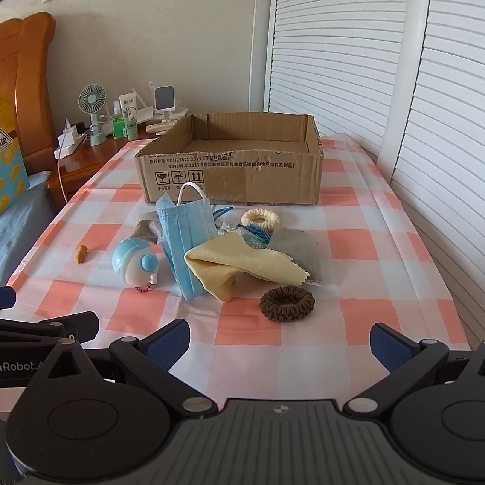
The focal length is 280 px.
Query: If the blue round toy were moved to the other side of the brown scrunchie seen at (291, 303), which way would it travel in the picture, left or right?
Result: Right.
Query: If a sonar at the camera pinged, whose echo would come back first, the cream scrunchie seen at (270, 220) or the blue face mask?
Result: The blue face mask.
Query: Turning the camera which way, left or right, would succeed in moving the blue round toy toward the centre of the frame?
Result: Left.
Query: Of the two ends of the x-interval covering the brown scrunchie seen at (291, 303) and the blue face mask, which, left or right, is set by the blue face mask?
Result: Left.
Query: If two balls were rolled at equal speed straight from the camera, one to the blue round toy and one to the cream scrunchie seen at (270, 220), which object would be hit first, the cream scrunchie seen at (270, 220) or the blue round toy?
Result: The blue round toy.
